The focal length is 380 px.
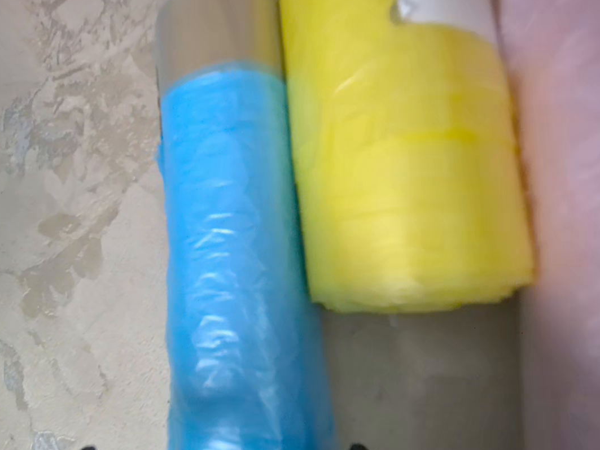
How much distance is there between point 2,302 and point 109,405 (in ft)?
0.291

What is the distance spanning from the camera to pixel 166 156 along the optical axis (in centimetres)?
11.3

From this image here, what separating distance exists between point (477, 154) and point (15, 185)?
215 mm

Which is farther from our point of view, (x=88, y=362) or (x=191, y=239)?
(x=88, y=362)

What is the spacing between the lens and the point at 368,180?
94mm

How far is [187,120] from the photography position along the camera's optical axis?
109 mm

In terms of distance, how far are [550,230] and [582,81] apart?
0.087 feet

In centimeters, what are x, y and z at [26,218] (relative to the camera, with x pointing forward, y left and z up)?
(17.9, 14.5, 0.4)

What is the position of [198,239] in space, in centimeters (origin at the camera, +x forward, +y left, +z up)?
(10.0, 2.8, -0.4)

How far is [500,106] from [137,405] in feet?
0.492

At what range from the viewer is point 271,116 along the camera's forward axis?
112mm

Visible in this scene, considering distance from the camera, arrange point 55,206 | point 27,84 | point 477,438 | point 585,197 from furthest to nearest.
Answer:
point 27,84
point 55,206
point 477,438
point 585,197

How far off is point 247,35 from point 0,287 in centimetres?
17.7

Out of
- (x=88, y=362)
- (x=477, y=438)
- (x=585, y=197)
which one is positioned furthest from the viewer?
(x=88, y=362)

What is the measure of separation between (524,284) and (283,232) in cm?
5.4

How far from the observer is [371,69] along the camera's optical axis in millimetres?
96

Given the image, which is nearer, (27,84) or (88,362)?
(88,362)

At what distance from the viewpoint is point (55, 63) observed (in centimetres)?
19.2

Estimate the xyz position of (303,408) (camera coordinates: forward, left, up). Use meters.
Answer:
(0.095, 0.000, -0.043)

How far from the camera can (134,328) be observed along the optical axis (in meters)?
0.149

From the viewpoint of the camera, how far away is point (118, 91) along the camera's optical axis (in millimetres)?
176

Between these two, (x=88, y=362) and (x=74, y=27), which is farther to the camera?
(x=74, y=27)

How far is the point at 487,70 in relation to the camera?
9.7cm
